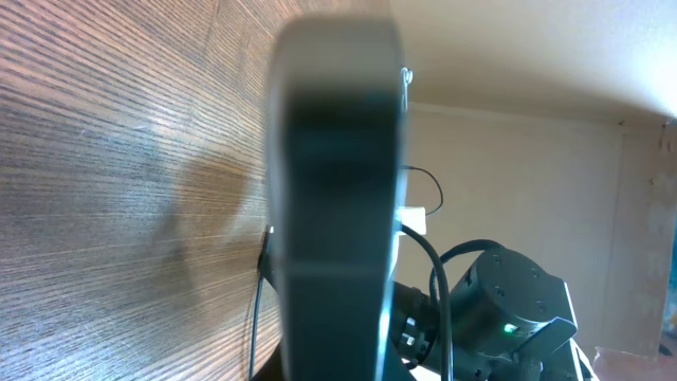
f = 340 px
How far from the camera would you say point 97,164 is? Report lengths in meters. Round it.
approx. 0.14 meters
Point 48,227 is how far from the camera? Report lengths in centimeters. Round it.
approx. 13 centimeters
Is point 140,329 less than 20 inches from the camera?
yes
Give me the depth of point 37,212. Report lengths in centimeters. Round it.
approx. 12 centimeters
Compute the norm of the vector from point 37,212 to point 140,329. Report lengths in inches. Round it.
approx. 3 inches
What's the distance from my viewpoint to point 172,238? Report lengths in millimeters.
approx. 194 millimeters
